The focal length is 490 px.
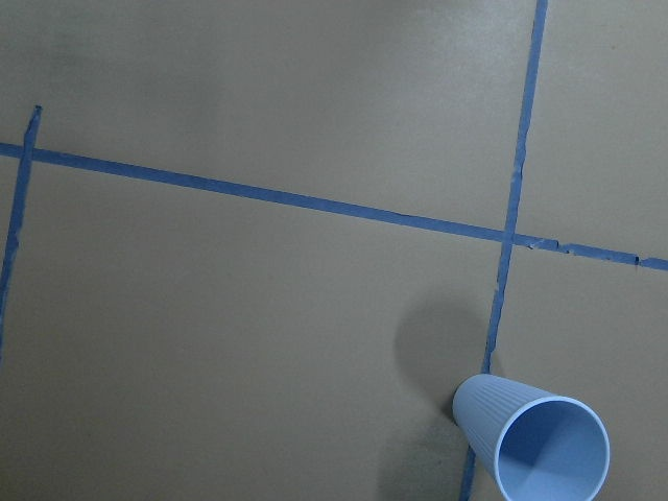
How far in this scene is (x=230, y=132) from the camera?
394 mm

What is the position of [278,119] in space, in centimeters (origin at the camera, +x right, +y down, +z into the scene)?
(-4.6, -11.0, 39.9)

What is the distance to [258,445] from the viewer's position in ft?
1.314

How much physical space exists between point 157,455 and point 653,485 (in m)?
0.446

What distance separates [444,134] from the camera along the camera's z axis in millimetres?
417

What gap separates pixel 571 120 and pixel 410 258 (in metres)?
0.191

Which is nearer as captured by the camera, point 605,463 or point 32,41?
point 605,463

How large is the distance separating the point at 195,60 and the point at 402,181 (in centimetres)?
19.5

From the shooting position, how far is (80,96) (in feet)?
1.243

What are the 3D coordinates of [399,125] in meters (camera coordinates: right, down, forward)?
(0.055, -0.108, 0.412)

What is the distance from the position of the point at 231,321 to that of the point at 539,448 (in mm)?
262

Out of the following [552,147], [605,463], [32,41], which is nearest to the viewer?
[605,463]

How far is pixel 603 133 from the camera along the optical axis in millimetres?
435

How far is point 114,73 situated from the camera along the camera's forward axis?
382 mm

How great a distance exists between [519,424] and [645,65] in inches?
13.44

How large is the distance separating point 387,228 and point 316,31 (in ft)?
0.567

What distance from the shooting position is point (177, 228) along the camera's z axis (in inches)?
15.35

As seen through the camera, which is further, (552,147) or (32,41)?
(552,147)

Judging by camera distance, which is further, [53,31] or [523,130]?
[523,130]

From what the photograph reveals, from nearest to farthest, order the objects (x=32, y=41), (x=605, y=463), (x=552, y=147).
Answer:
(x=605, y=463), (x=32, y=41), (x=552, y=147)

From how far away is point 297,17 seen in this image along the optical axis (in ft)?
1.310

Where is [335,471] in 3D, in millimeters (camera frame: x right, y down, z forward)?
(1, 184, 409)

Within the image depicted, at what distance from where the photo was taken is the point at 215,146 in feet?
1.288
